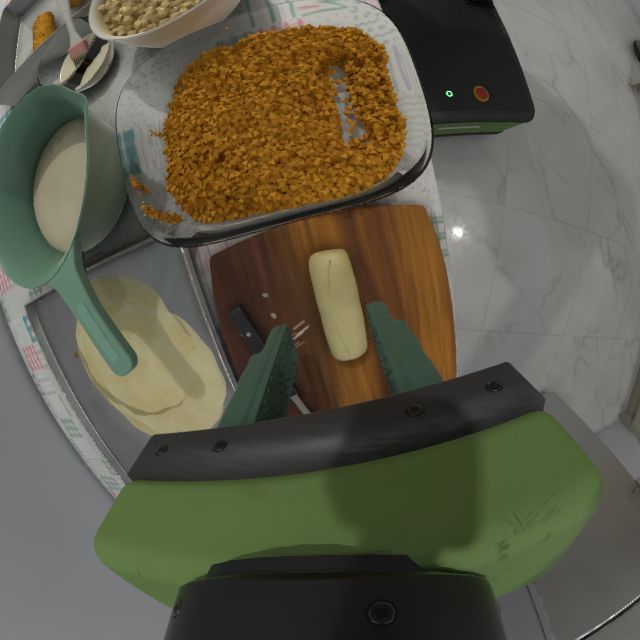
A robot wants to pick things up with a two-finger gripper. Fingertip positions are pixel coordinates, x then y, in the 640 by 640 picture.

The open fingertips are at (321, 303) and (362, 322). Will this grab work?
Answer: No

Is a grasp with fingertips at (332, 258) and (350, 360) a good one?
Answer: No

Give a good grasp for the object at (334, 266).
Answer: [[306, 309], [373, 295]]

